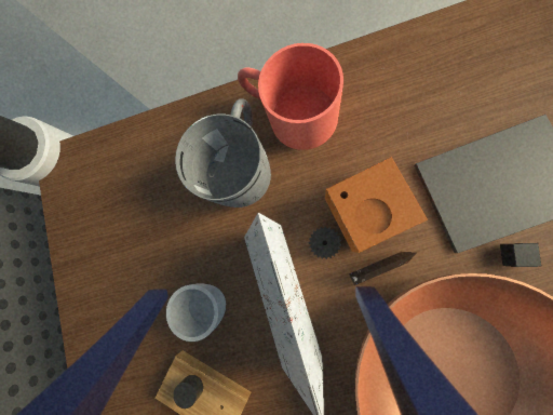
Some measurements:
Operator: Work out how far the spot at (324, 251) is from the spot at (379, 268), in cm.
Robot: 6.8
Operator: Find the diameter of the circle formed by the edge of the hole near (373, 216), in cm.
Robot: 3.5
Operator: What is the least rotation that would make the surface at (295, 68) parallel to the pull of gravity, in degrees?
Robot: 0
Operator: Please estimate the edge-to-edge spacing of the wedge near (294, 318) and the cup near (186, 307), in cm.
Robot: 4.2
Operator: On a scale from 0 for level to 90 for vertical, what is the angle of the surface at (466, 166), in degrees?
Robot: 0
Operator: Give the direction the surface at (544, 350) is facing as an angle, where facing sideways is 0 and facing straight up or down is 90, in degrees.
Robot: 43
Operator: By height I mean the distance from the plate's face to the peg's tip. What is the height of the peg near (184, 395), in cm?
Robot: 2.0
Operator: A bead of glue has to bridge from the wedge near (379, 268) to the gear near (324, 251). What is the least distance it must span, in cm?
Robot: 2.6
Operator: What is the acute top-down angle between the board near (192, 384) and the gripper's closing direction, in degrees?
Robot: 27
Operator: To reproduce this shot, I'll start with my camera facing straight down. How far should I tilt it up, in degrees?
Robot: 11
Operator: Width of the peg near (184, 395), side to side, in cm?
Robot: 2.6
